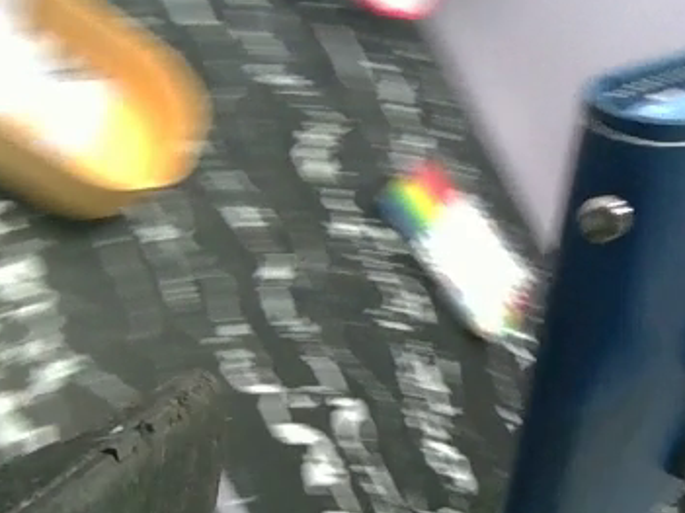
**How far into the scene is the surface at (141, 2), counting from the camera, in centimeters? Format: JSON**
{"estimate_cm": 55.8}

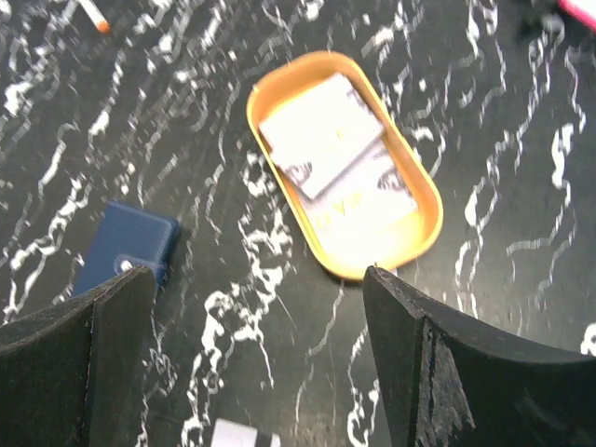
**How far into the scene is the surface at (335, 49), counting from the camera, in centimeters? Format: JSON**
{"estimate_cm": 39.3}

